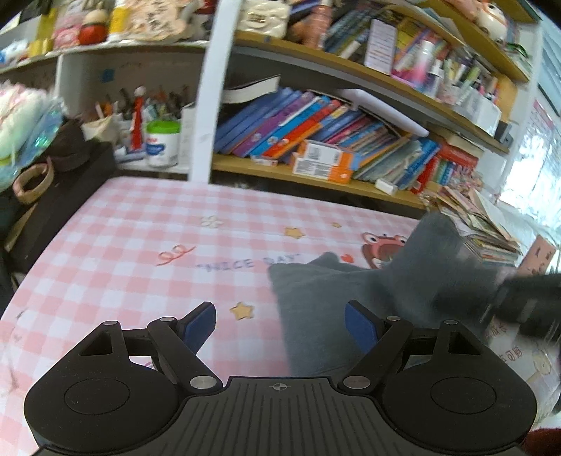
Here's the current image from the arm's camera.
The z-distance from the camera to pixel <260, 166> is 584 mm.
How much farther pixel <88, 302> is than pixel <331, 397> from the camera: 176 mm.
In the real scene, pixel <260, 166> and pixel <483, 255> are separated by 636 mm, point to point.
Judging by eye, pixel <161, 123> is 543 mm from the camera.
Judging by eye, pixel <244, 317> is 278 mm from the camera.
Seen from the camera, pixel <483, 255> lies at a depth of 560 mm.
Pixel <304, 42> has a depth from the camera of 434 mm.
